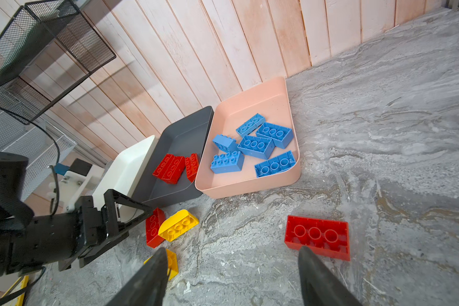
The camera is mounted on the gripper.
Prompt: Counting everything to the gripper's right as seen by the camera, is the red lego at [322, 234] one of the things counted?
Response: yes

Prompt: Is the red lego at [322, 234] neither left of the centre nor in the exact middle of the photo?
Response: yes

